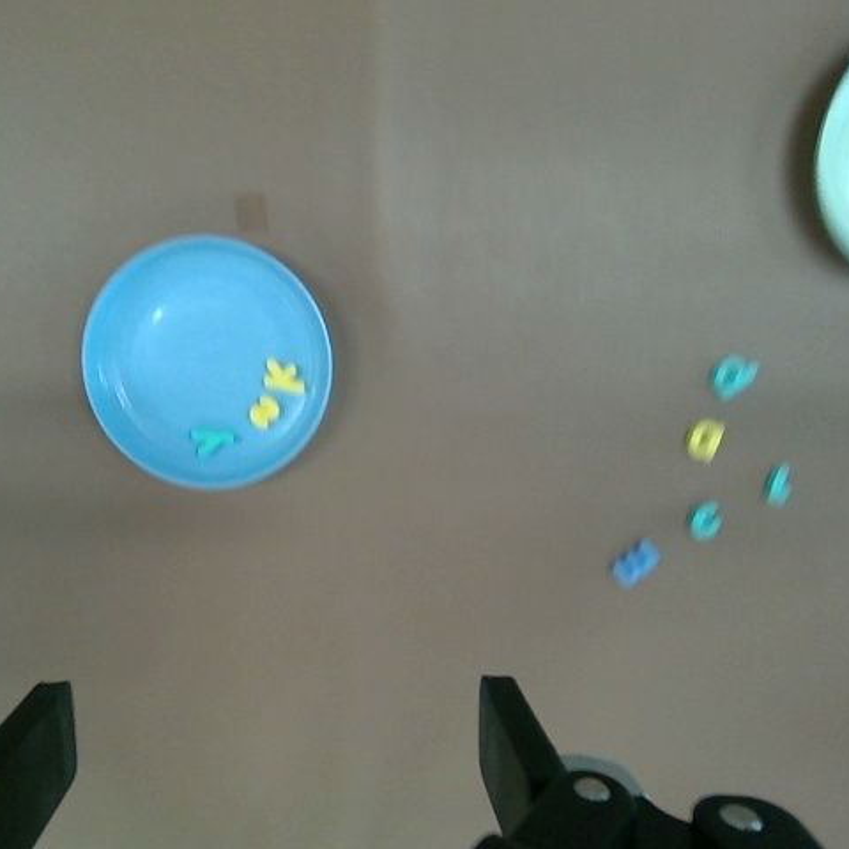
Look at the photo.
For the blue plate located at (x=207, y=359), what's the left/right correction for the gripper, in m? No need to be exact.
0.09 m to the left
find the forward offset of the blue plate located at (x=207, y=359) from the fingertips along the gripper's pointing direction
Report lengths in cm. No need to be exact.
approximately 40 cm
